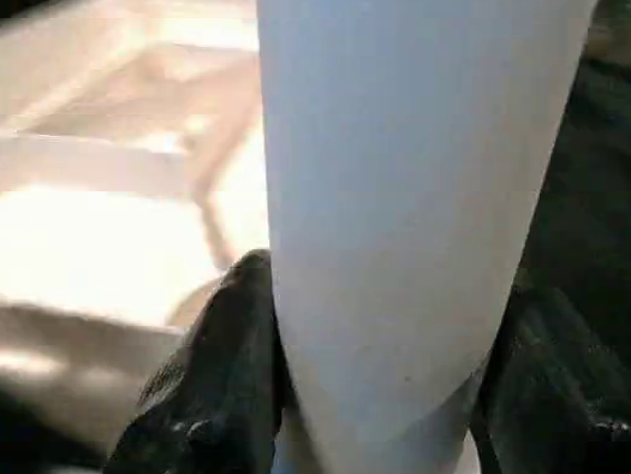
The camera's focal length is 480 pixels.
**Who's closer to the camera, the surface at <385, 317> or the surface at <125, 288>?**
The surface at <385, 317>

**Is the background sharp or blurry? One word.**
Blurry

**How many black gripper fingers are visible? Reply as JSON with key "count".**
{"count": 2}

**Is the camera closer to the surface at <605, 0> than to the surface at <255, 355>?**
No

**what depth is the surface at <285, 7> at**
1.9 inches

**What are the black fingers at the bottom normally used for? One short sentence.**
They are used for gripping and holding objects.

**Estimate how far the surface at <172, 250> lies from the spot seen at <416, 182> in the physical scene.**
7.6 inches

